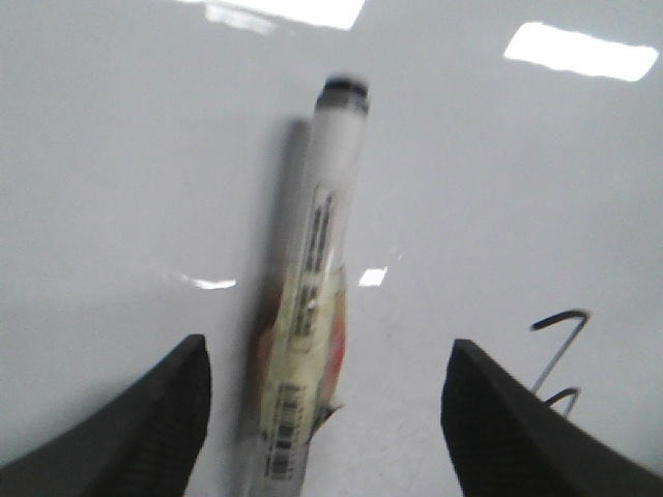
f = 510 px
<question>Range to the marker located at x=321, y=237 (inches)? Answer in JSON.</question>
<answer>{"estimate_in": 5.3}</answer>
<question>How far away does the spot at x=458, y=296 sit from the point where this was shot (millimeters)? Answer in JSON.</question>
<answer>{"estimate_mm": 196}</answer>
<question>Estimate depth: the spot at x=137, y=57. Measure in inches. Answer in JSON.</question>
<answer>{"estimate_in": 5.2}</answer>
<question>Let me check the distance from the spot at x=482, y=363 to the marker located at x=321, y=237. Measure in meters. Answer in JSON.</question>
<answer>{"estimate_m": 0.053}</answer>
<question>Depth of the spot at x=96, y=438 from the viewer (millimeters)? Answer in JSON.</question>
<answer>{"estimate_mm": 72}</answer>
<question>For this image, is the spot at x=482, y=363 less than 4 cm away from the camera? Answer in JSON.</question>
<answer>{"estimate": false}</answer>
